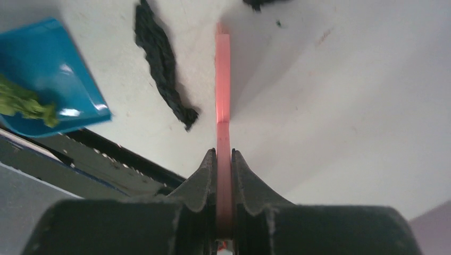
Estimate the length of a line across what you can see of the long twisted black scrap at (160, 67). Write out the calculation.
Physical span: about 3.3 cm
Endpoints: (150, 72), (175, 60)
Span in pixels = sqrt((175 - 150)^2 + (72 - 60)^2) = 28 px
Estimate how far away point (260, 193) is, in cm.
8.2
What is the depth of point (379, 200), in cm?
35.0
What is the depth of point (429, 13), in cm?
21.3
